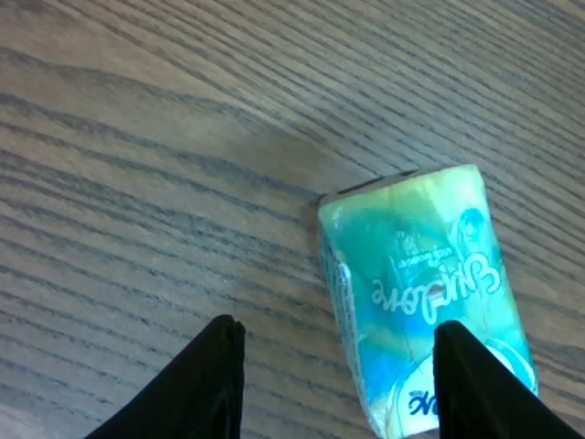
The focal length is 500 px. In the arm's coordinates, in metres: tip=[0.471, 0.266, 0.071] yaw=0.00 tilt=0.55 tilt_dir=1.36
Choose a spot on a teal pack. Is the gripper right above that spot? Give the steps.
Teal pack: at (411, 251)
Spot straight below the gripper: (326, 294)
Gap right in the image ≈ 0.022 m
Gap up in the image ≈ 0.015 m
Image right, in the arm's axes = (cos(yaw), sin(yaw)) = (cos(0.00), sin(0.00)) = (1.000, 0.000)
Image up, in the arm's axes = (-sin(yaw), cos(yaw)) = (0.000, 1.000)
Move = gap right × image right + gap up × image up = 0.022 × (1.000, 0.000) + 0.015 × (0.000, 1.000) = (0.022, 0.015) m
Goal = tip + move = (0.471, 0.266) + (0.022, 0.015) = (0.493, 0.281) m
Distance to move = √(0.022² + 0.015²) = 0.027 m
Lined up (within 0.02 m)? 0.027 ≥ 0.02, so no
